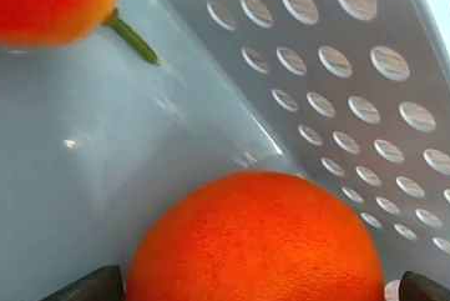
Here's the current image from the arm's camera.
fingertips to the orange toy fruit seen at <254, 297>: 3.2 centimeters
